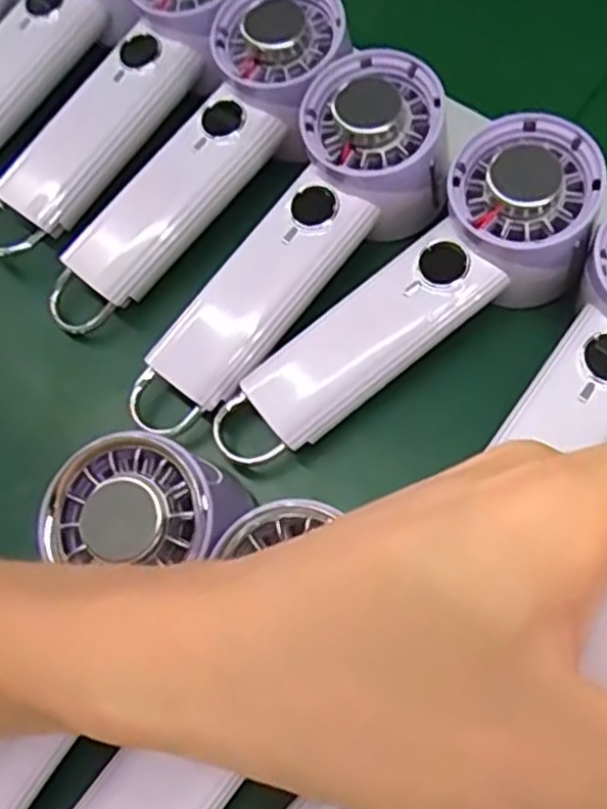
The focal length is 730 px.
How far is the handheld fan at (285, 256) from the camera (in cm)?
32.8
